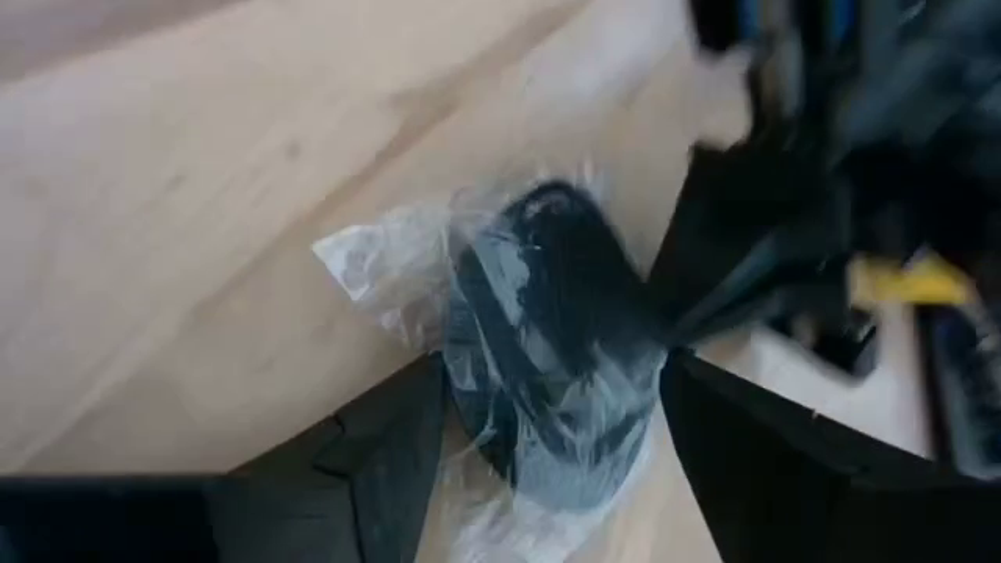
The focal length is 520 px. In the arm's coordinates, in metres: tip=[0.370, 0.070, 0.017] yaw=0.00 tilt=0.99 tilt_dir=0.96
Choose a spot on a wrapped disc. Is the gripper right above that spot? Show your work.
Wrapped disc: pixel (546, 329)
Where the gripper would land: (511, 382)
Gap right in the picture ~ 0.011 m
Gap up in the picture ~ 0.015 m
Picture right, in the arm's axes = (cos(yaw), sin(yaw)) = (cos(0.00), sin(0.00)) = (1.000, 0.000)
Picture up, in the arm's axes = (-sin(yaw), cos(yaw)) = (0.000, 1.000)
Move = gap right * picture right + gap up * picture up = 0.011 * (1.000, 0.000) + 0.015 * (0.000, 1.000) = (0.011, 0.015) m
Target = tip + move = (0.370, 0.070) + (0.011, 0.015) = (0.381, 0.085) m
Distance to move = sqrt(0.011**2 + 0.015**2) = 0.019 m
Lined up (within 0.02 m)? 0.019 < 0.02, so yes
